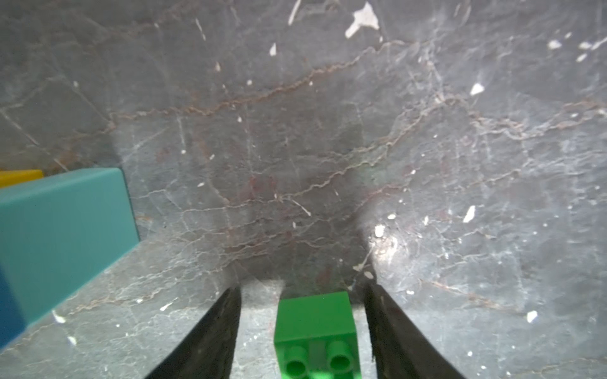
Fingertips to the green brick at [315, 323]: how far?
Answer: about 1.4 centimeters
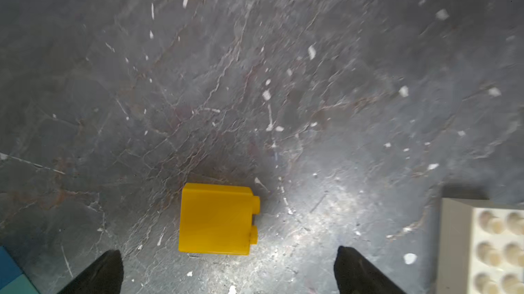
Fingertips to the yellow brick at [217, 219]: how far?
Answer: about 2.7 centimeters
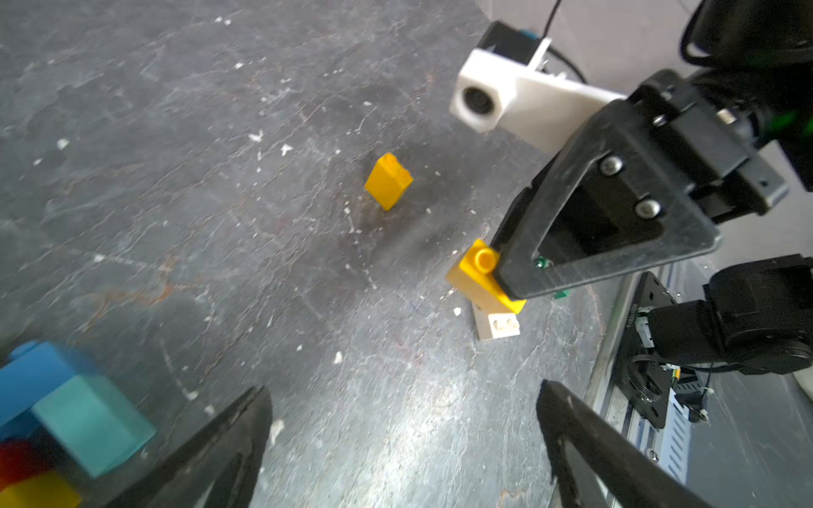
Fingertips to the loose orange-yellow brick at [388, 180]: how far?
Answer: about 17.6 centimeters
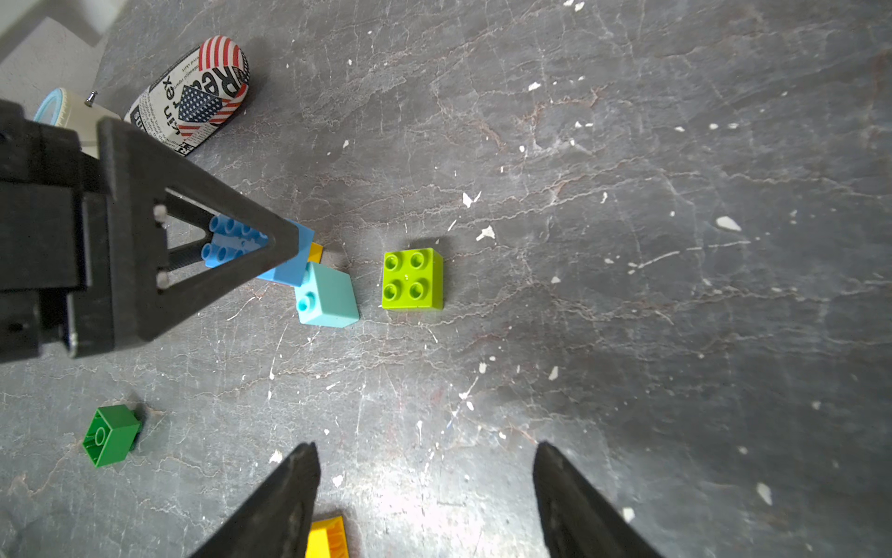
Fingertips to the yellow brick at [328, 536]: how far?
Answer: about 12.8 centimeters
